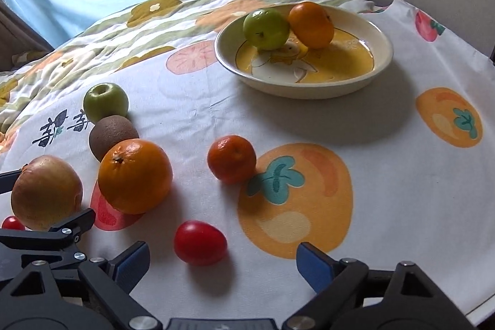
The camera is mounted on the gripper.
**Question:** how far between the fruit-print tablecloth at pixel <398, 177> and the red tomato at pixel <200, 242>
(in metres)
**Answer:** Looks like 0.160 metres.

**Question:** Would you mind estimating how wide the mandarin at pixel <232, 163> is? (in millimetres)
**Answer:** My estimate is 37 millimetres.

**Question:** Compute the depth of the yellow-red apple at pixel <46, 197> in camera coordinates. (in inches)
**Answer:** Looks like 7.3 inches.

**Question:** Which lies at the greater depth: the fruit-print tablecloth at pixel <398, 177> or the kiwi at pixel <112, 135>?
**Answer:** The kiwi is farther.

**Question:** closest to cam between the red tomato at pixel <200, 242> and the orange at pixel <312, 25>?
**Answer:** Going with the red tomato.

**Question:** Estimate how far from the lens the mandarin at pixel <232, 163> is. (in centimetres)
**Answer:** Close to 19.6 centimetres.

